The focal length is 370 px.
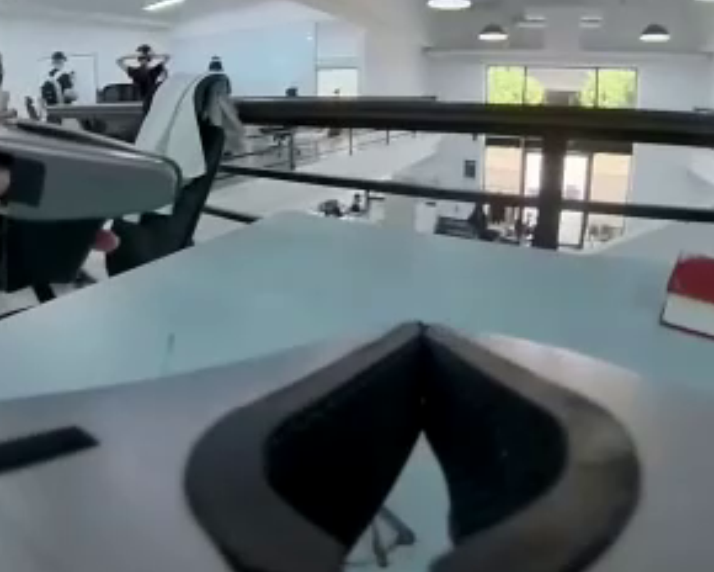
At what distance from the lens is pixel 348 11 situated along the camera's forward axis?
4.34 metres

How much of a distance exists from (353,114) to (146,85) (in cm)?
390.0

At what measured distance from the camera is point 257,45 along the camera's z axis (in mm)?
5027

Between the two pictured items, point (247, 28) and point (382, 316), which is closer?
point (382, 316)

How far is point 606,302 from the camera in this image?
489 millimetres

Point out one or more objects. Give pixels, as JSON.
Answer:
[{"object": "glasses", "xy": [385, 531]}]

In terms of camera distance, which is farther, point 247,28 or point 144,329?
point 247,28

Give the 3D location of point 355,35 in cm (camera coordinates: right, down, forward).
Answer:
(-15.3, -367.4, 472.9)

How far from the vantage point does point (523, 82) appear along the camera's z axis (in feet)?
16.18

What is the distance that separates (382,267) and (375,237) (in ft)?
0.46

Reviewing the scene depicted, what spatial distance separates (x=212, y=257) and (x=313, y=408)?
2.197 feet

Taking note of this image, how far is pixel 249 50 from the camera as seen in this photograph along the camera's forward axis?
5073 millimetres

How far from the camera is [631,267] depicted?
56.0 centimetres

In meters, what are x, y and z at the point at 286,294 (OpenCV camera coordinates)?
(-0.105, 0.014, 0.586)

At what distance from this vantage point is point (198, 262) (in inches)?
26.90

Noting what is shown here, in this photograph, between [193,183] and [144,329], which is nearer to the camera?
[144,329]

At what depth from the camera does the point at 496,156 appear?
19.184ft

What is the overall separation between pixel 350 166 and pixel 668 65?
17.593 ft
